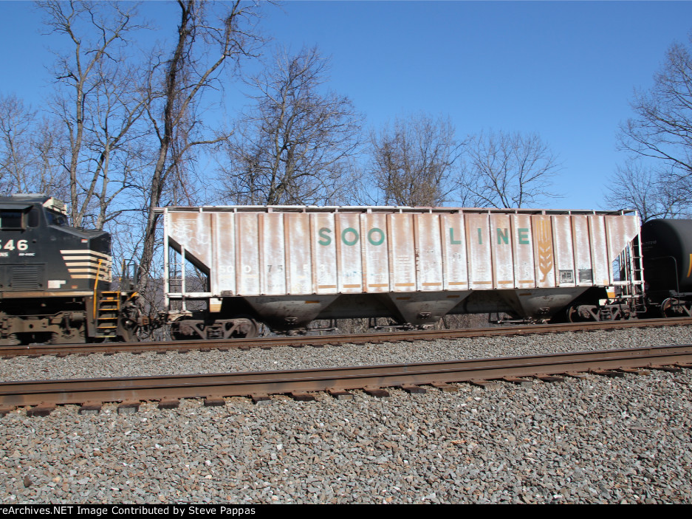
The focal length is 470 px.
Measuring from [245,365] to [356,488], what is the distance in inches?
199

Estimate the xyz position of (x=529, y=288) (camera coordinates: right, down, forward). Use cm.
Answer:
(512, 80, 1318)

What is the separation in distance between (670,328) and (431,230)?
6.47 meters

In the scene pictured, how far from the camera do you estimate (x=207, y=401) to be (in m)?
5.52

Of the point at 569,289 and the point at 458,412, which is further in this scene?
the point at 569,289

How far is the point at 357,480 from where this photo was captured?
3891 mm

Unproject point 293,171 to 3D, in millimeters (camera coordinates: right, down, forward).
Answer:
(-2513, -4202, 22411)

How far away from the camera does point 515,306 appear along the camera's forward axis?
13670 mm

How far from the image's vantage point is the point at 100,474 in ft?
12.8

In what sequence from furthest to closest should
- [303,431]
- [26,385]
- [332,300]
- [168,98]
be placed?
[168,98] → [332,300] → [26,385] → [303,431]

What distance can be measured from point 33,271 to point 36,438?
293 inches

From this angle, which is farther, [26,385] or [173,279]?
[173,279]

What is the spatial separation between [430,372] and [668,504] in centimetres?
332

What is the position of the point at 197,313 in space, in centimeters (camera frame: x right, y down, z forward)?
(-373, 135, 1172)

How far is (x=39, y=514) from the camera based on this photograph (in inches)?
130

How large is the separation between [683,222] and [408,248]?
9.60 m

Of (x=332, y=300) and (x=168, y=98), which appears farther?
(x=168, y=98)

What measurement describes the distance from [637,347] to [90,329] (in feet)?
38.4

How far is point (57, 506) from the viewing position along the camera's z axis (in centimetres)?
342

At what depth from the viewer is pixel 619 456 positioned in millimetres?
4399

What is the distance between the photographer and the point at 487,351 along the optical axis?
9.69m

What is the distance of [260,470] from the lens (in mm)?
4014

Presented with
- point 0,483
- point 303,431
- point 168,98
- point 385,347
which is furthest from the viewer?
point 168,98
